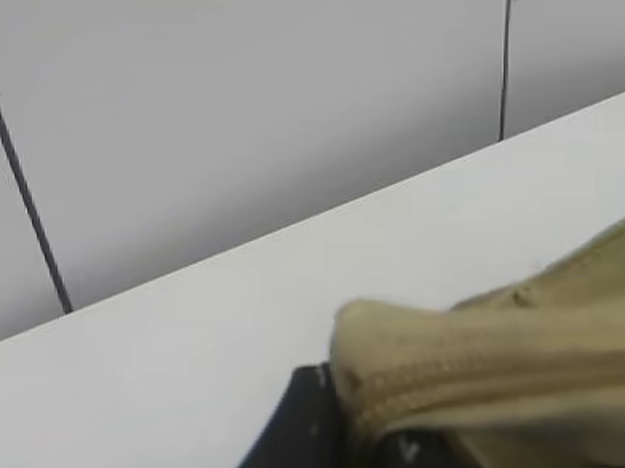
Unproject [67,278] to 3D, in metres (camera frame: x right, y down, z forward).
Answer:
(-0.153, 0.028, 0.500)

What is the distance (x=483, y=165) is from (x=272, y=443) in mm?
502

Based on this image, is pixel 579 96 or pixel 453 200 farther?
pixel 579 96

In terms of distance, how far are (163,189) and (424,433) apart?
0.427 metres

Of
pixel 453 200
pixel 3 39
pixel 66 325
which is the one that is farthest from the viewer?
pixel 453 200

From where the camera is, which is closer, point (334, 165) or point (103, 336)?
point (103, 336)

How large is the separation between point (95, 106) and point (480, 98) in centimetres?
30.0

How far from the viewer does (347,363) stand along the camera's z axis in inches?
4.43

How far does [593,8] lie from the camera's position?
2.030 feet

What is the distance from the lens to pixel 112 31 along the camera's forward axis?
0.436 metres

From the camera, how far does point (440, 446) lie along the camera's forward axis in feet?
0.304

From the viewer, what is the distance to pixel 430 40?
55.4cm

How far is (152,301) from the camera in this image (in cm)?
48.5

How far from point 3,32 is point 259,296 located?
203 millimetres

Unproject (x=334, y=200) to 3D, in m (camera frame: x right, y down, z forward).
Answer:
(0.017, -0.025, 0.586)

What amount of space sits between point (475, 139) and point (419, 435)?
21.97 inches

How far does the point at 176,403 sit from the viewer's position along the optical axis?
16.56 inches

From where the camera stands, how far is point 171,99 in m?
0.476

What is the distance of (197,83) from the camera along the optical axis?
0.479 m

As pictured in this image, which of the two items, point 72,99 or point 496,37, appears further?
point 496,37

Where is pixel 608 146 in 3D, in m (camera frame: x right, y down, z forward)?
(0.220, -0.065, 0.579)

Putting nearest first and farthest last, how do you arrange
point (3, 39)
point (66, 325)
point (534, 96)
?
point (3, 39), point (66, 325), point (534, 96)

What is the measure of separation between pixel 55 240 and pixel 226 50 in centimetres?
15.5
